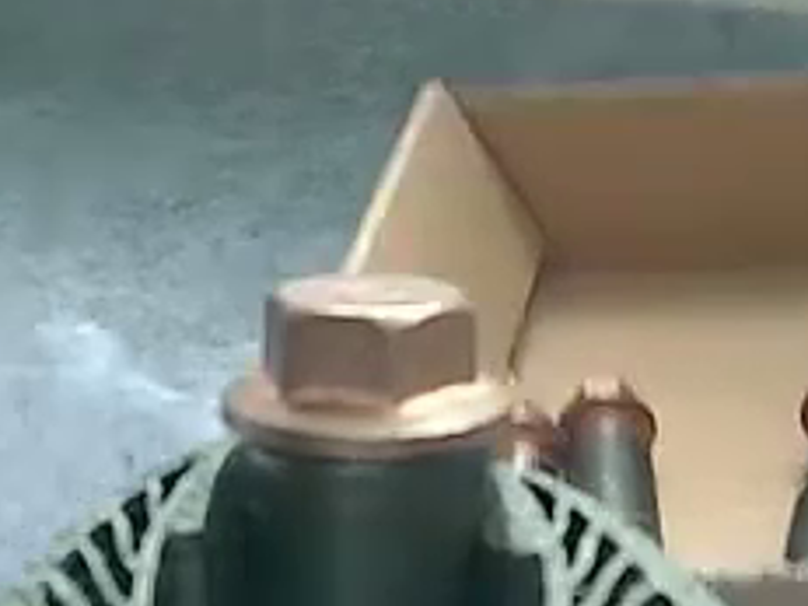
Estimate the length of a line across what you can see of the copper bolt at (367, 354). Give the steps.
True size ≈ 1.3 cm
Edge pixels: (363, 457), (370, 279)
Apparent size = √((370 − 363)² + (457 − 279)²) = 178 px
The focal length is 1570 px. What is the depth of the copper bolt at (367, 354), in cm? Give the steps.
Depth = focal length × true size / apparent size = 1570 × 1.3 / 178 = 11.5 cm
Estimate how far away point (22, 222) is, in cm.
47.6
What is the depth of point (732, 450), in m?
0.331
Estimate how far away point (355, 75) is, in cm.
52.3
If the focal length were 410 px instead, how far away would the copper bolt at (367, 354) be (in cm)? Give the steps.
Depth = focal length × true size / apparent size = 410 × 1.3 / 178 = 3.0 cm
